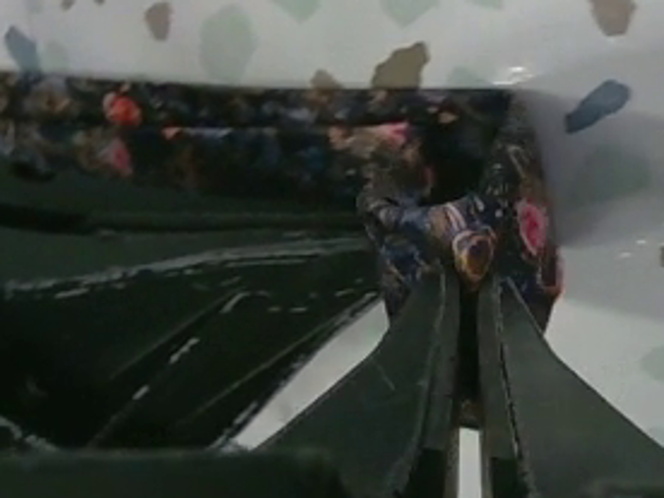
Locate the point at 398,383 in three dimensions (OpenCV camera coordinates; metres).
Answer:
(0.007, 0.014, 0.098)

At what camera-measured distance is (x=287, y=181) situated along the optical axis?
0.22 metres

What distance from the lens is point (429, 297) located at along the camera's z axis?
5.16 inches

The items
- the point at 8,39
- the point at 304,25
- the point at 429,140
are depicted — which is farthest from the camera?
the point at 8,39

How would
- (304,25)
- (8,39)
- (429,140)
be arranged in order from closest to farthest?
(429,140)
(304,25)
(8,39)

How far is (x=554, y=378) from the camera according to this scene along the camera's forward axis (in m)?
0.10

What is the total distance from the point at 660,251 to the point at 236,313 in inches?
3.50

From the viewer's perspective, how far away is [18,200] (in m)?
0.20

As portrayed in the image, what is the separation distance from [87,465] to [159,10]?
219 mm

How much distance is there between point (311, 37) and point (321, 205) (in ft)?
0.13

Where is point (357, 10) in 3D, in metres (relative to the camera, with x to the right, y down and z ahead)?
(0.006, -0.052, 0.206)

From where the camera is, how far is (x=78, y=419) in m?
0.21

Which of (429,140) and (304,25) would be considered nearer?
(429,140)

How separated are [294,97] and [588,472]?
0.534ft

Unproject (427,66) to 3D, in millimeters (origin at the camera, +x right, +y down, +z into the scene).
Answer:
(20, -39, 201)

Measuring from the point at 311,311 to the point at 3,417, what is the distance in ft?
0.21

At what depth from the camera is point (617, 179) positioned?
0.603ft

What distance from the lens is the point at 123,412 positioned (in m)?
0.21

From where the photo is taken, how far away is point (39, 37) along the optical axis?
0.28 m

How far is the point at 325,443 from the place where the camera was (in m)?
0.08

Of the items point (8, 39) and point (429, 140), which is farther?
point (8, 39)

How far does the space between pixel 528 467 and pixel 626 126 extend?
119mm

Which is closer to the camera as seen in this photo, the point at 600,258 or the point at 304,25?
the point at 600,258
